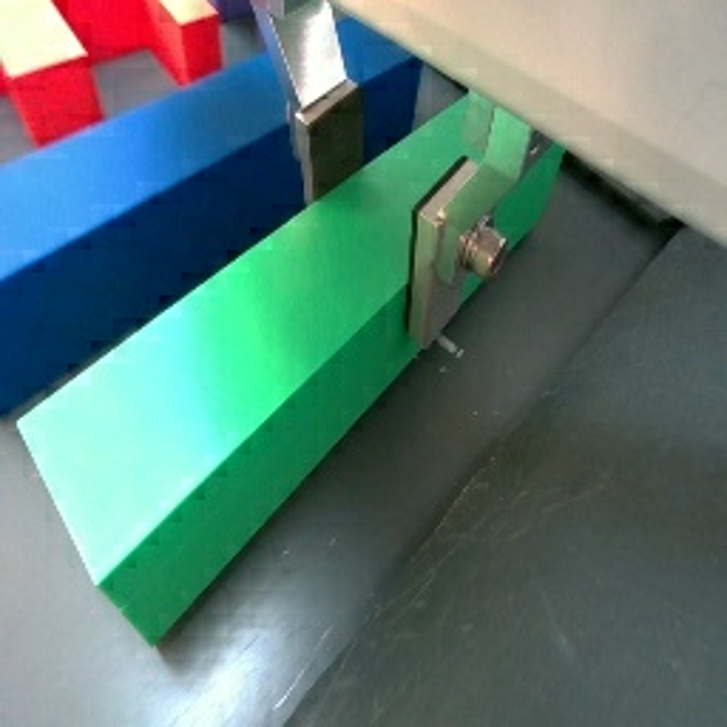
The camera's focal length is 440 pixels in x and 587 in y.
| the spot at pixel (393, 265) depth (from camera) | 0.136 metres. |
| the spot at pixel (174, 521) depth (from camera) | 0.098 metres. |
| depth reading for the spot at pixel (231, 481) | 0.109 metres. |
| 3D distance between the spot at pixel (549, 552) and the spot at pixel (231, 481) | 0.078 metres. |
